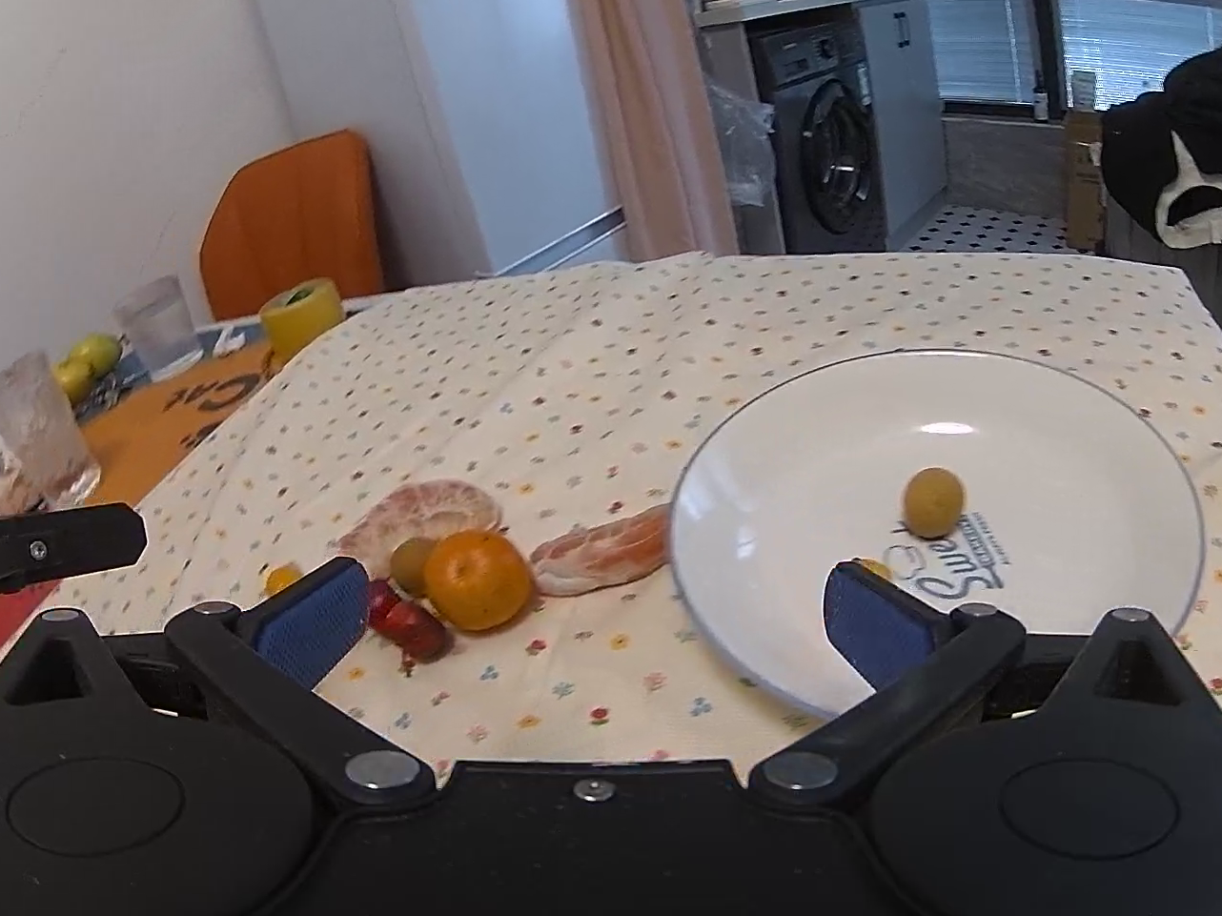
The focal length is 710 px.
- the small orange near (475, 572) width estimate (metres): 0.042
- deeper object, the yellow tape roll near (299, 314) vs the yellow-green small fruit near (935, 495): yellow tape roll
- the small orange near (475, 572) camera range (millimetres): 274
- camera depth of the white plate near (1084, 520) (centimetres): 23.3
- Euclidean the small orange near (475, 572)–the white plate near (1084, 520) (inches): 9.8
